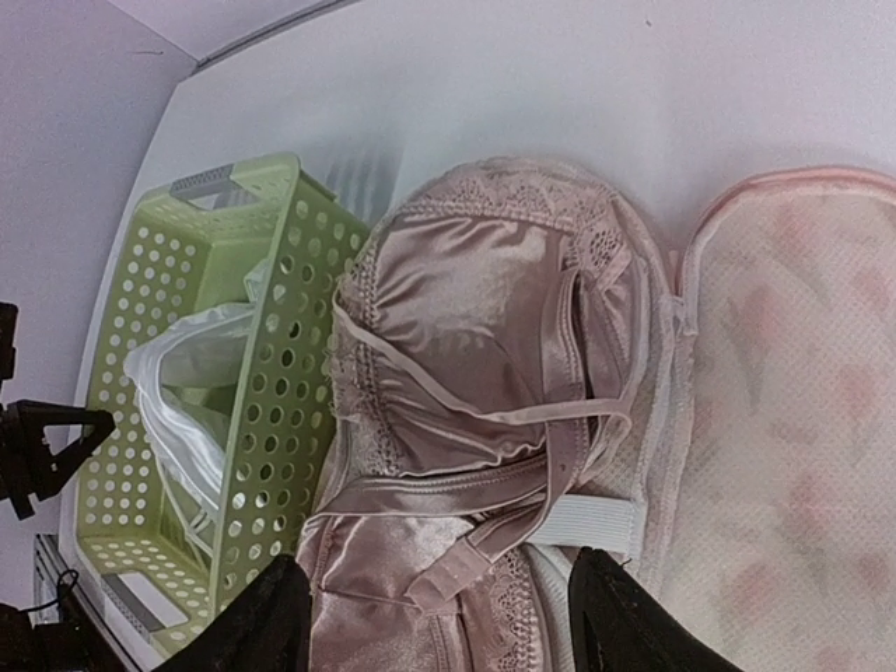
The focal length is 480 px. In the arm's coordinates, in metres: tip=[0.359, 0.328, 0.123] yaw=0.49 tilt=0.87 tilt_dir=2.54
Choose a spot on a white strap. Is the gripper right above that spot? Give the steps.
White strap: pixel (605, 524)
Where the gripper would land: (568, 524)
Offset right in the image: about 0.014 m
Offset up in the image: about -0.001 m
Image right, in the arm's axes = (cos(yaw), sin(yaw)) = (cos(0.49), sin(0.49)) = (0.882, 0.471)
Image up, in the arm's axes = (-sin(yaw), cos(yaw)) = (-0.471, 0.882)
Move = offset right * image right + offset up * image up = 0.014 * (0.882, 0.471) + (-0.001) * (-0.471, 0.882) = (0.013, 0.006) m
Goal = tip + move = (0.359, 0.328) + (0.013, 0.006) = (0.372, 0.334) m
Distance to move = sqrt(0.013^2 + 0.006^2) = 0.014 m
Lined up (within 0.02 m)? 0.014 < 0.02, so yes
